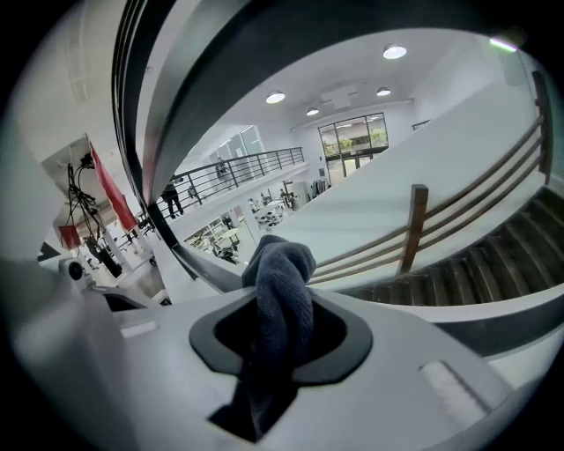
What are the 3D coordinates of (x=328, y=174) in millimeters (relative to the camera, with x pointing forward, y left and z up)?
(6784, -2226, 2577)

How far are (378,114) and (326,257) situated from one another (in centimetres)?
676.0

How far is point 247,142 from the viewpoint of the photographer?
4.76 metres

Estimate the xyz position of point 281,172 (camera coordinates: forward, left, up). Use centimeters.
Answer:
(491.9, 20.9, 193.6)

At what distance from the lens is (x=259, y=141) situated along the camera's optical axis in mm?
4481

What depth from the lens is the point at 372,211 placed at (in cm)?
130.8

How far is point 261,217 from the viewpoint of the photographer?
4453mm

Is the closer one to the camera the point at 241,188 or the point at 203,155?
the point at 241,188

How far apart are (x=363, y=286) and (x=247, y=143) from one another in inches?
230.52

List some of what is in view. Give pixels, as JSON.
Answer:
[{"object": "cloth", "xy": [280, 277]}]

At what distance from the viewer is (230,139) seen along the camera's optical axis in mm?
5027

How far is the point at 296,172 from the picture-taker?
5894 millimetres

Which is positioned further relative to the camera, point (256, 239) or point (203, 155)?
point (203, 155)

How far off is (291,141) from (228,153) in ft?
10.21

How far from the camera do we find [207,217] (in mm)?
2752

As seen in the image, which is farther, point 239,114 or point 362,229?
point 239,114

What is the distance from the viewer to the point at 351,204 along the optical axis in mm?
1405

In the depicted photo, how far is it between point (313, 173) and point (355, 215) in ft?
20.43
